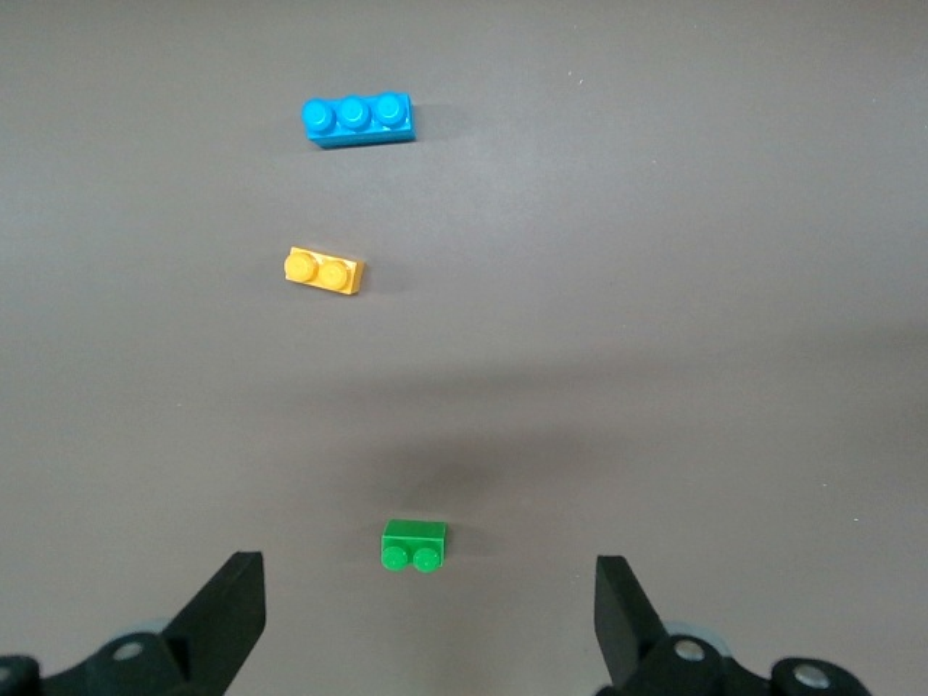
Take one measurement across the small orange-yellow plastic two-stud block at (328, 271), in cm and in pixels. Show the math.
Actual size ≈ 6.9 cm
Opposite edges: (285, 262), (360, 279)
Size in pixels = √((360 − 285)² + (279 − 262)²) = 77 px
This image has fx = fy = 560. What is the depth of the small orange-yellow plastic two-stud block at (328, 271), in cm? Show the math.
Depth = focal length × actual size / size in pixels = 560 × 6.9 / 77 = 50.2 cm
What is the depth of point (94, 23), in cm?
52.0
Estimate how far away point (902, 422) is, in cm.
56.9
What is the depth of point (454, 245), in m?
0.549
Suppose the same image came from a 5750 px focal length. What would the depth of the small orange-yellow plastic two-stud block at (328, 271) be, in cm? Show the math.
Depth = focal length × actual size / size in pixels = 5750 × 6.9 / 77 = 515.3 cm
